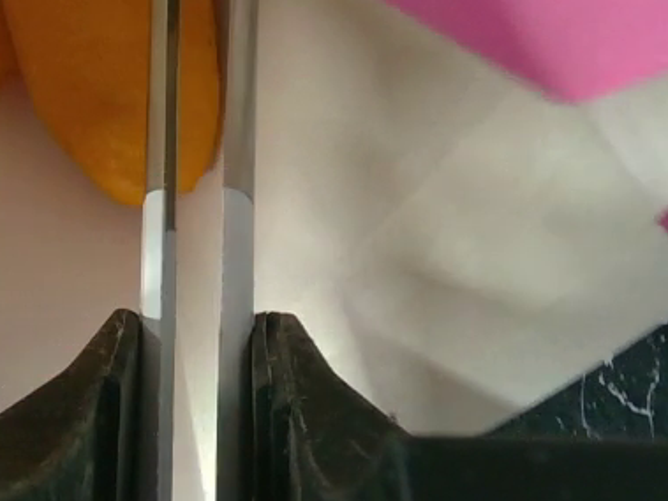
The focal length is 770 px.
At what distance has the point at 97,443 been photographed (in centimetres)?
8.8

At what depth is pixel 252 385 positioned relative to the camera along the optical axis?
4.68 inches

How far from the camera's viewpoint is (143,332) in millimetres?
127

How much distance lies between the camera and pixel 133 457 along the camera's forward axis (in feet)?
0.379

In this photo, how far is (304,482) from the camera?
7.1 centimetres

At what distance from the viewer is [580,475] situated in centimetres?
3.5

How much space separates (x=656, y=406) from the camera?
0.218m

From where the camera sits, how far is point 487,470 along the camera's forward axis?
0.114 ft
